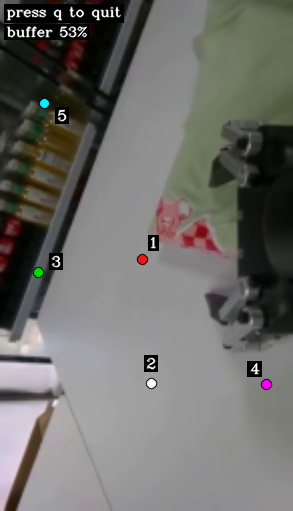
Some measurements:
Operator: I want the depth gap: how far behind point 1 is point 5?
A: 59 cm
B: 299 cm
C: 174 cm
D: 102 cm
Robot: A
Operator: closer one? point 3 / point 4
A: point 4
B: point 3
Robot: A
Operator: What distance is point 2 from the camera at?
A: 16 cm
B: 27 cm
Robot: B
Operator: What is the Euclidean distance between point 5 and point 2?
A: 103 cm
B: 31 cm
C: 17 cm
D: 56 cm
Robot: A
